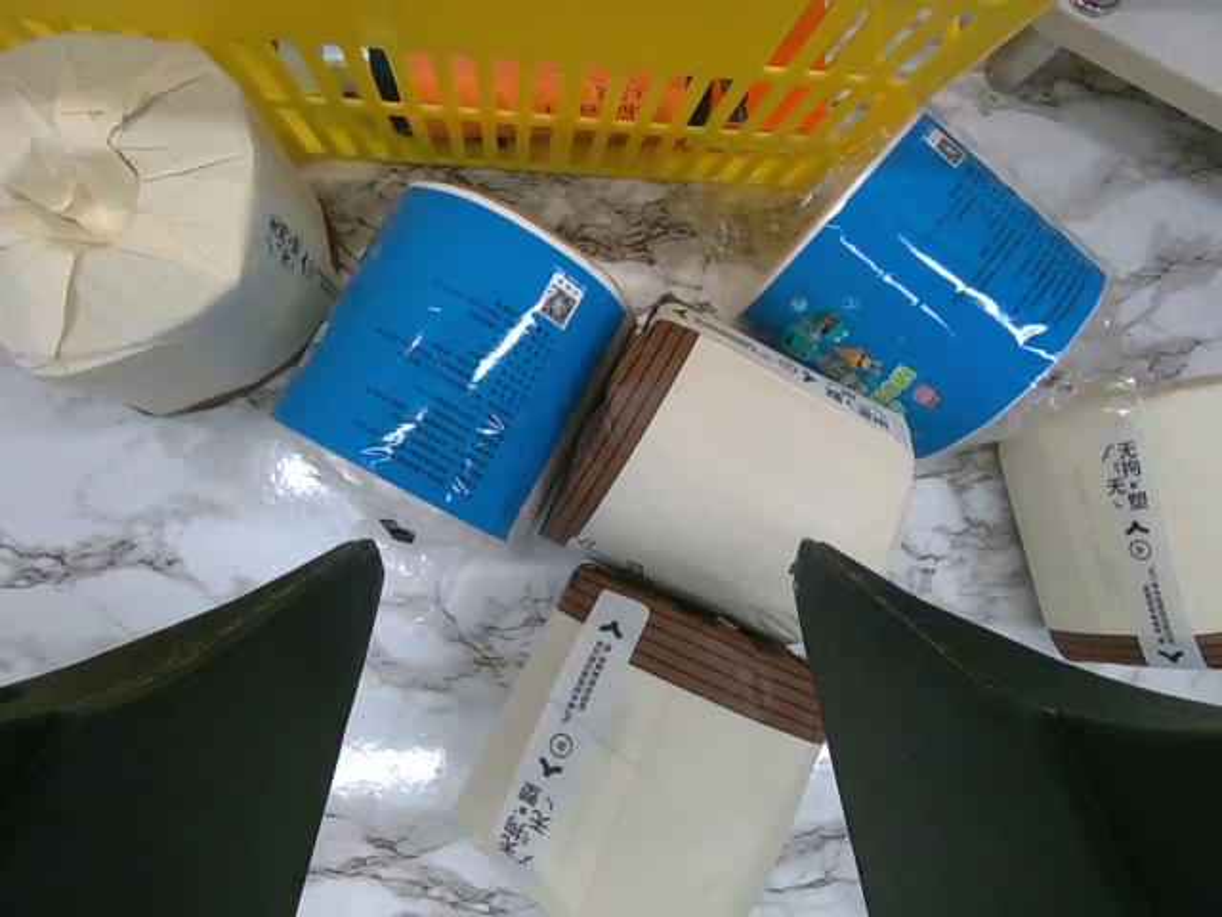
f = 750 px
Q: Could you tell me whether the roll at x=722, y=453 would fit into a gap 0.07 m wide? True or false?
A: False
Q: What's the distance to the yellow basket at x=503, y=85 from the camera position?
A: 0.279 m
